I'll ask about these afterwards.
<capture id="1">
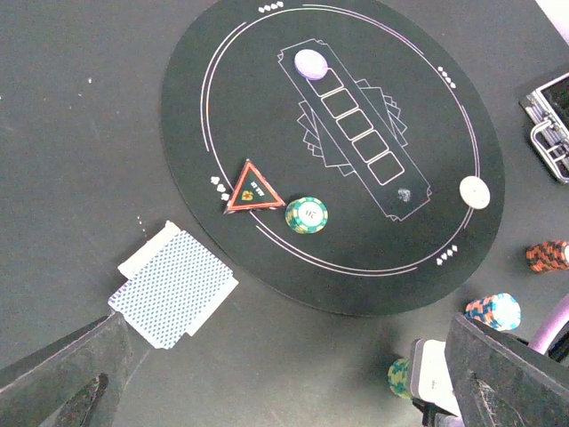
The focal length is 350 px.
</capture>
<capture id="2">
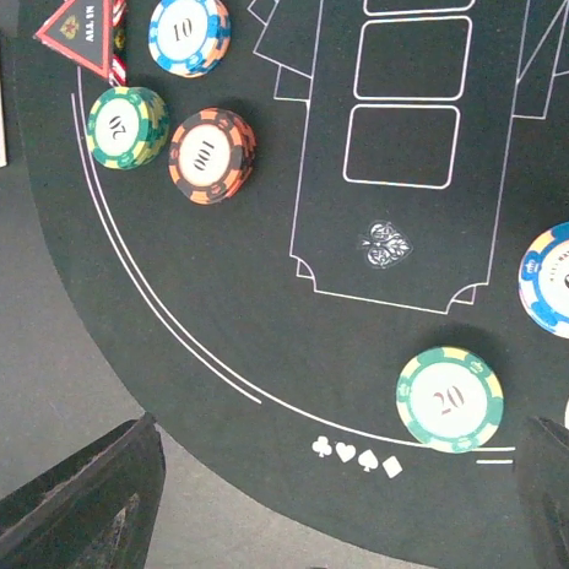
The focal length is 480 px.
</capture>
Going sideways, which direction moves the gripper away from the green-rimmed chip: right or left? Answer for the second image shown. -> left
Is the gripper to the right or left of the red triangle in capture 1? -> right
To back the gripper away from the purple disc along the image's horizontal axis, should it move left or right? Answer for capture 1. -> left
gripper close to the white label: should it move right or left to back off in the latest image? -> right
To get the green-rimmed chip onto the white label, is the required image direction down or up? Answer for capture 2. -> up
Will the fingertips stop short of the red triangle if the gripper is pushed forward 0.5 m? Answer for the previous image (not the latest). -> No.
